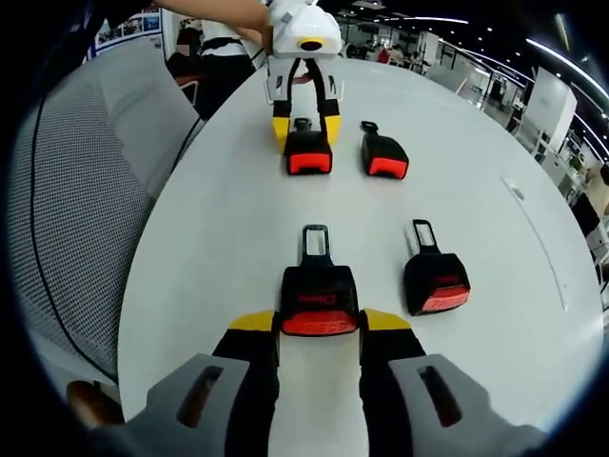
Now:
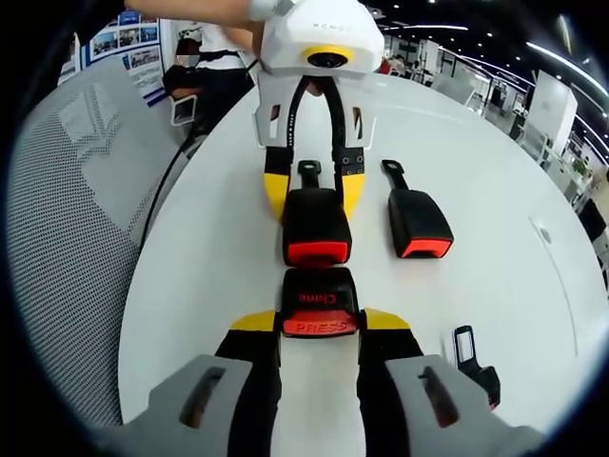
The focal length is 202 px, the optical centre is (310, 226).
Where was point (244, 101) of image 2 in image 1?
[248, 83]
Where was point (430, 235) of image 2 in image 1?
[389, 156]
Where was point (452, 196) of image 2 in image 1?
[420, 149]
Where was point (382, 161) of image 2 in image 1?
[361, 122]
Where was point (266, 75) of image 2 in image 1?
[274, 58]
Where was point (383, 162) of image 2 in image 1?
[362, 122]
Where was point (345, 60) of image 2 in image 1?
[320, 45]
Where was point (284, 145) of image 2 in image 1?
[285, 99]
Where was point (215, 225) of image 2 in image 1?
[232, 158]
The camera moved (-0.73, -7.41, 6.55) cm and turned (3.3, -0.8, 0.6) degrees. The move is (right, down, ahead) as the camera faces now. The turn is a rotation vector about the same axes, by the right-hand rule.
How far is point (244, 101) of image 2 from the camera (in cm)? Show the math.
Match in image 1: (248, 83)
Lens distortion: too large to triangulate
Depth: about 48.6 cm
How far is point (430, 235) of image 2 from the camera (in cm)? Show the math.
Match in image 1: (389, 156)
Lens distortion: too large to triangulate
Depth: about 14.5 cm
